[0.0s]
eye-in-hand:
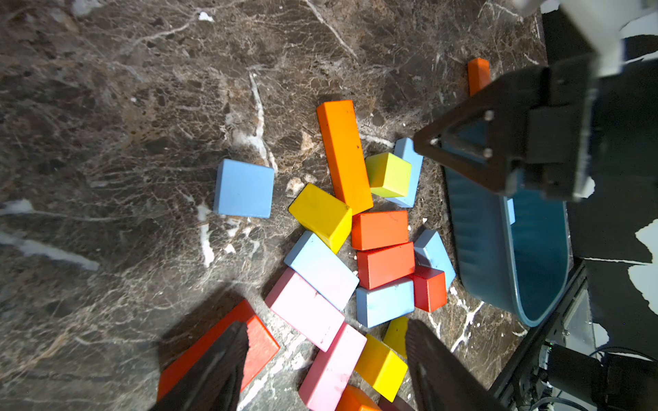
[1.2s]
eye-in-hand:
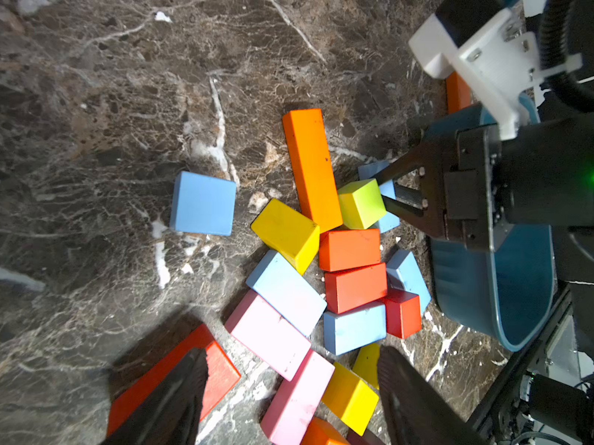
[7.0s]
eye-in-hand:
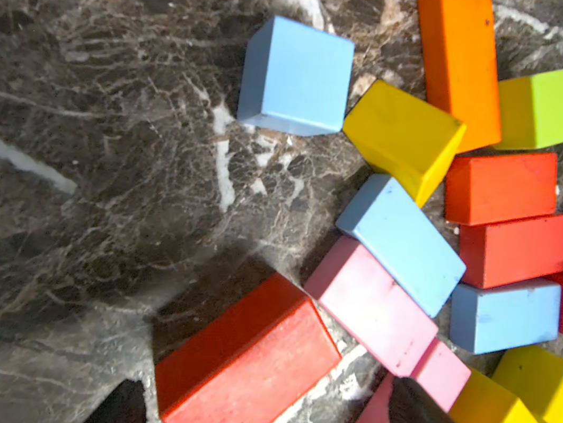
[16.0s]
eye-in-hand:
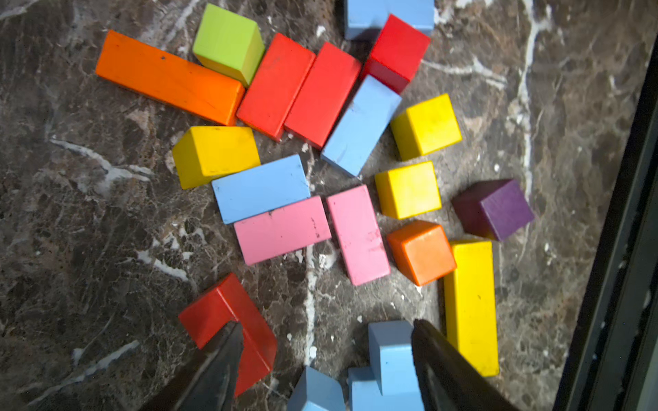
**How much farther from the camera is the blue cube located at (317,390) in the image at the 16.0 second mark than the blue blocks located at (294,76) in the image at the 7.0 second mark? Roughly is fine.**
0.04 meters

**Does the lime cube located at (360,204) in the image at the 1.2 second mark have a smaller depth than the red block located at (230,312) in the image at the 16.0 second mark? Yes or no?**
no

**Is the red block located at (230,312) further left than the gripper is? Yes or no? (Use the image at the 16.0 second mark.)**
yes

